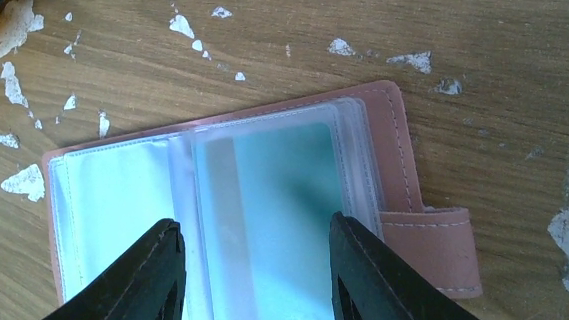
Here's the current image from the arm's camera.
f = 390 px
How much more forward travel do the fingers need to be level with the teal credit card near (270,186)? 28 millimetres.
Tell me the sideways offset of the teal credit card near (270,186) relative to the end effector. 4 millimetres right, approximately.
